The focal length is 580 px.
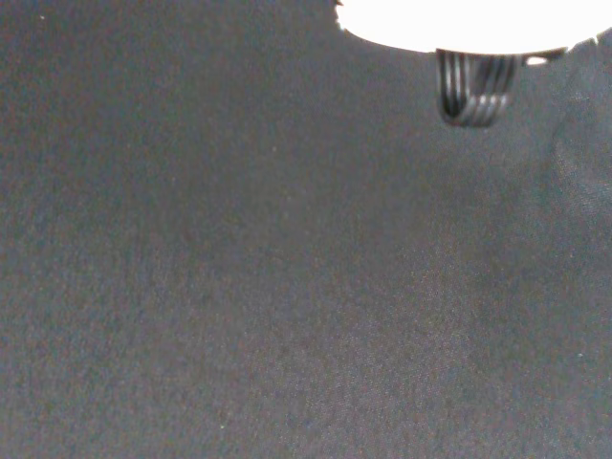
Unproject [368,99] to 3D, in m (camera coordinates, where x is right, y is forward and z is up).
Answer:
(0.023, 0.221, 0.049)

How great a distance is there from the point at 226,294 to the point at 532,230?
0.120 metres

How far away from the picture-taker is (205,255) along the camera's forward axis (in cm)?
22.0

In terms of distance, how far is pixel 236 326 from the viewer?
22.1 cm

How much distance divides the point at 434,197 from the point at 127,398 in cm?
13.8

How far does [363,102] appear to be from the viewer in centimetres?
22.1

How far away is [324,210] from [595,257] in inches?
4.19

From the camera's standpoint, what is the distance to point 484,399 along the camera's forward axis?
8.96 inches

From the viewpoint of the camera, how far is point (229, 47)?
0.217m

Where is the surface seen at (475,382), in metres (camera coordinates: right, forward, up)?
(0.064, 0.227, -0.059)

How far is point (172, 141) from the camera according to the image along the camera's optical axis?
0.714 feet

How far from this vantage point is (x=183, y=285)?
0.721 ft

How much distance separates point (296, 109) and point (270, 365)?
0.321 feet

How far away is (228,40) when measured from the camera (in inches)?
8.55

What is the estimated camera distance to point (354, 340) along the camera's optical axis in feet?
0.735

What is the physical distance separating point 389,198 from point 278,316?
6.2 centimetres

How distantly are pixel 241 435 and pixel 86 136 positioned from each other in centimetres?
12.6

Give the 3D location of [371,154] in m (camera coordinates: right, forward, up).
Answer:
(0.024, 0.222, 0.029)
